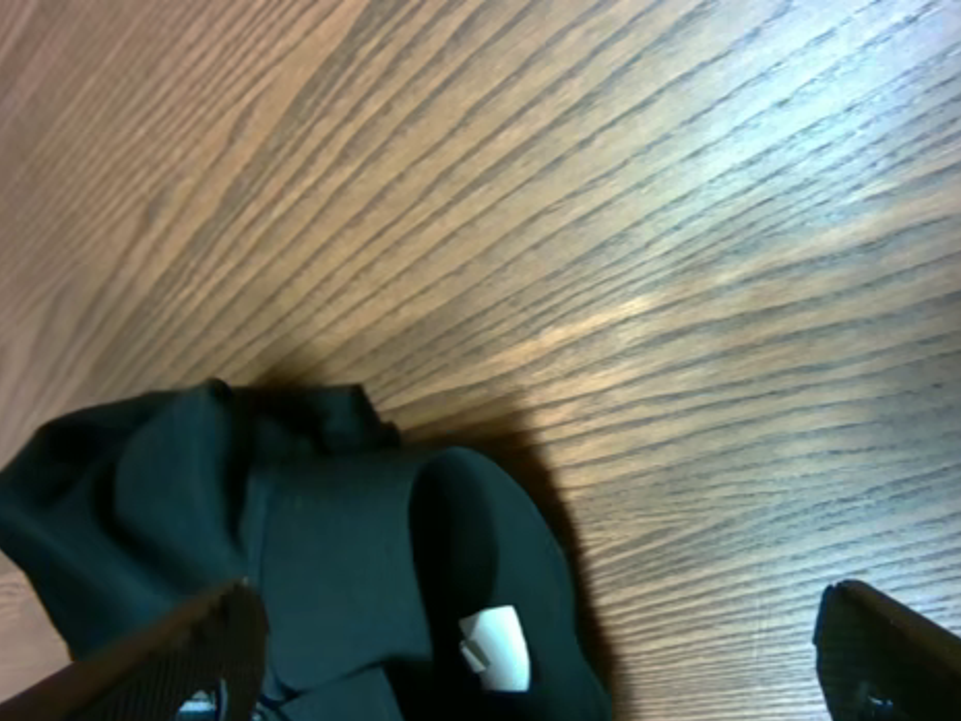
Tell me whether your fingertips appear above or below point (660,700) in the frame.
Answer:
above
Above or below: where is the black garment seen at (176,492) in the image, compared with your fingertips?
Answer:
above
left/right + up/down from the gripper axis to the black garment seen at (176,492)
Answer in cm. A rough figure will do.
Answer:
left: 12 cm and down: 6 cm
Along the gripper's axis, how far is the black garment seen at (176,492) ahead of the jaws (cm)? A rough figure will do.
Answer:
approximately 12 cm
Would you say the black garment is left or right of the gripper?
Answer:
left
